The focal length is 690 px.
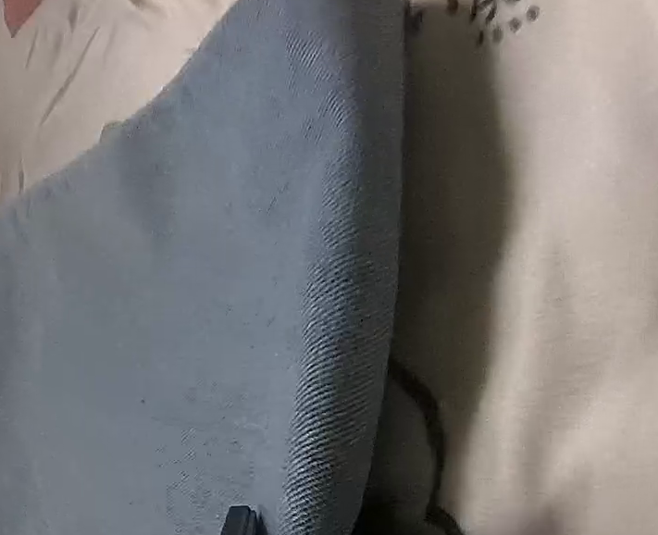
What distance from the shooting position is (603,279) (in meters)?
0.109

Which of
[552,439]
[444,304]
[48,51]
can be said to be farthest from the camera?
[48,51]

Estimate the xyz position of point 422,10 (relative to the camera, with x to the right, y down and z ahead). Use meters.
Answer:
(0.023, -0.063, 0.159)

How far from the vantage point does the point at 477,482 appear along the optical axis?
11.6 centimetres

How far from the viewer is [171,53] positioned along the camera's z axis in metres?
0.295

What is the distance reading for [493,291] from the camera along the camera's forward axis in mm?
126

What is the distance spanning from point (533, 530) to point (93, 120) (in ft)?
1.146

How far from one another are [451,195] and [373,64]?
0.034m

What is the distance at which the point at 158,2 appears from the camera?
0.319m

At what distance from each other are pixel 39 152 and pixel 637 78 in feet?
1.454

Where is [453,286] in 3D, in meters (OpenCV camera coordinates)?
(0.025, 0.003, 0.134)

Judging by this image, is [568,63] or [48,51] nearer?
[568,63]

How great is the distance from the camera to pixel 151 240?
20.1 centimetres

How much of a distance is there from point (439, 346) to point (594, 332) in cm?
3.4

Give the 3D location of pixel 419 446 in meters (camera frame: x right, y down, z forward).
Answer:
(0.016, 0.031, 0.119)

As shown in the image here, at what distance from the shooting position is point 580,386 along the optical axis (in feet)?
0.350

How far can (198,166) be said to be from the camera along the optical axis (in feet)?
0.582

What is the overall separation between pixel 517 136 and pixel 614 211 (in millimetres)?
28

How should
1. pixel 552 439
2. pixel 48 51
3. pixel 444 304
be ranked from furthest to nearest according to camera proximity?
pixel 48 51
pixel 444 304
pixel 552 439

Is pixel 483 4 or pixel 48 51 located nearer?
pixel 483 4

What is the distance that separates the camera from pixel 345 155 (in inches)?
4.64

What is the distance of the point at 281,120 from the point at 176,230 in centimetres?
6.4
